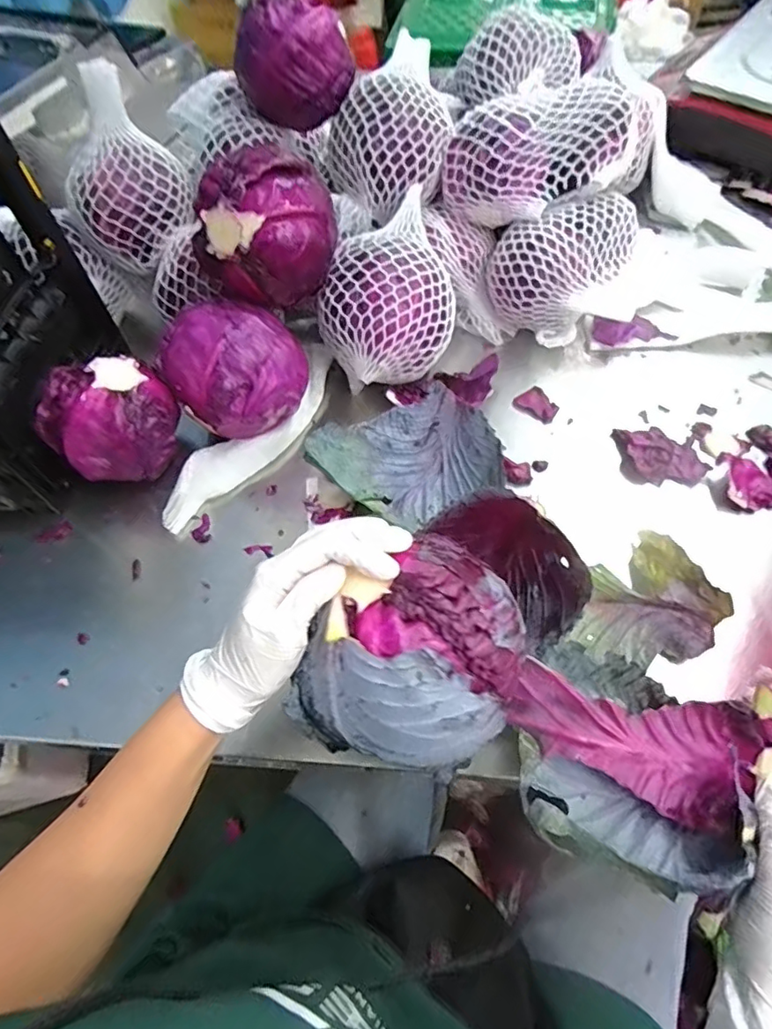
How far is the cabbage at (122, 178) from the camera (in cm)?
57.5
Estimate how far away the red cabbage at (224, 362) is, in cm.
51.7
